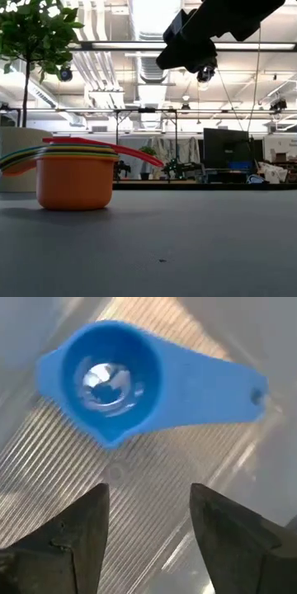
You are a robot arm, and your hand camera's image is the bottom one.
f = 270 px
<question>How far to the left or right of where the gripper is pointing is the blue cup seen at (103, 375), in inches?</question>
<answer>Left: 0.9 in.</answer>
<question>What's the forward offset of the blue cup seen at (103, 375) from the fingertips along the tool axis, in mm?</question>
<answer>49 mm.</answer>
